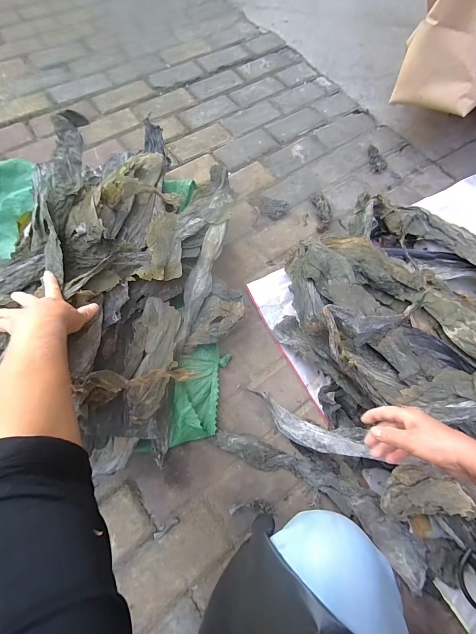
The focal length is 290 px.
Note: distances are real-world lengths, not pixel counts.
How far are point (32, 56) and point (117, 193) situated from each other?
0.94m

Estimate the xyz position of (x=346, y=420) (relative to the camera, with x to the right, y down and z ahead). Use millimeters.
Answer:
(219, 208, 590)

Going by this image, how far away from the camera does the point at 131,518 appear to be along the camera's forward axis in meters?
0.54

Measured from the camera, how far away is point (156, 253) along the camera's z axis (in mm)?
569

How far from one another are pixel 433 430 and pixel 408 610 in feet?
1.30

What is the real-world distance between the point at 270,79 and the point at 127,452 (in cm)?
123.1

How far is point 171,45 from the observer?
3.541 ft

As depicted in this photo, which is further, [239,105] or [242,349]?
[239,105]

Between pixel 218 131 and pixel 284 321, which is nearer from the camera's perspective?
pixel 284 321

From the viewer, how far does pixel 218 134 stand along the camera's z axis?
0.92m

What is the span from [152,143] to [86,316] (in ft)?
1.44

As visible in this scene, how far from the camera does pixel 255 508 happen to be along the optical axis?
1.780ft

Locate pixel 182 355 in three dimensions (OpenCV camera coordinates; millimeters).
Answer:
(-122, 85, 637)

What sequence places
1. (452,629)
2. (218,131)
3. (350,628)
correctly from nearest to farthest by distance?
1. (350,628)
2. (452,629)
3. (218,131)

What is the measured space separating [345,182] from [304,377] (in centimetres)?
58.9

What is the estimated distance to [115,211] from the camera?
1.930ft

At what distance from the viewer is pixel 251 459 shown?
55.9 centimetres

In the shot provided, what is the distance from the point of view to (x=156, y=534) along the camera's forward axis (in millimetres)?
530

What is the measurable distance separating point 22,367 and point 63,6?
161.6cm

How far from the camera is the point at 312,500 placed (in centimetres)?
55.4

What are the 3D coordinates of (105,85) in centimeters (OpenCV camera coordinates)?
(-44.3, -77.5, 97.9)

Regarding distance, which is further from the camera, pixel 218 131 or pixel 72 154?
pixel 218 131

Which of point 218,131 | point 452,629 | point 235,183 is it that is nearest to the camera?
point 452,629
